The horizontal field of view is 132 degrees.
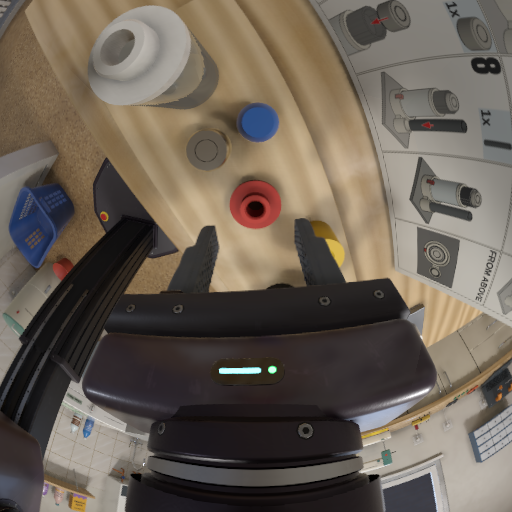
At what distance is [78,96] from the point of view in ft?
0.471

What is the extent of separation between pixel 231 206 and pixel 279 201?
0.046 m

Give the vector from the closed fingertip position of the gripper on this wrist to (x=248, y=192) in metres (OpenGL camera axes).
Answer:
(-0.007, 0.042, -0.038)

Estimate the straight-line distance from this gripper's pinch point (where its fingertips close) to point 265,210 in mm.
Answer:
47

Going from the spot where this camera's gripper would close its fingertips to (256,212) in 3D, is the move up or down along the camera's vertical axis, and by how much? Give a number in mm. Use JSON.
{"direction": "up", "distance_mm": 26}

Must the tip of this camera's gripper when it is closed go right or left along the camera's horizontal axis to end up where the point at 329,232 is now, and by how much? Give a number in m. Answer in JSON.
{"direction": "right", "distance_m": 0.072}

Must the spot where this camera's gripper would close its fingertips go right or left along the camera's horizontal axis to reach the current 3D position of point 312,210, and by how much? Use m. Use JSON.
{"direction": "right", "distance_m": 0.059}

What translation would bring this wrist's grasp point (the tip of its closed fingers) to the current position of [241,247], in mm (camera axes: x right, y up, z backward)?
(-16, -7, -84)

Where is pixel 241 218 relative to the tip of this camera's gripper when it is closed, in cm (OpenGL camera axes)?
(-1.4, 2.0, -5.3)

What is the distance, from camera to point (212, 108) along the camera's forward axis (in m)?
0.164

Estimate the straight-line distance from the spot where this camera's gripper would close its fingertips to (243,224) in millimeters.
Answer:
60

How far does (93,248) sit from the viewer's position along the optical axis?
2.039ft

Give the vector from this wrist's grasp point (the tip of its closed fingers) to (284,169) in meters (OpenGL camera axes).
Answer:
(0.027, 0.065, -0.034)

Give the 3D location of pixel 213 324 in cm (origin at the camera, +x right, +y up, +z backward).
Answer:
(-1.3, -2.2, -6.7)

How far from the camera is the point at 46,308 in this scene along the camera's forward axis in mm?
388

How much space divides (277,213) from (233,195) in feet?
0.151

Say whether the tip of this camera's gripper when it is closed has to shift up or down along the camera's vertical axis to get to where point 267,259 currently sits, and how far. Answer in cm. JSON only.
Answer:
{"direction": "down", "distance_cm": 2.1}

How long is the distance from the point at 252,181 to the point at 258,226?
4.7cm

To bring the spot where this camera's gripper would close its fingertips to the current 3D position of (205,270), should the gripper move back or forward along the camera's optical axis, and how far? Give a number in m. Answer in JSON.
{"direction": "back", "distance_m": 0.040}

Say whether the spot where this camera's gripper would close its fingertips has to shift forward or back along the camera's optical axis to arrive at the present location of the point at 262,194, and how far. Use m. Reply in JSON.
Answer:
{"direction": "forward", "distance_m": 0.037}
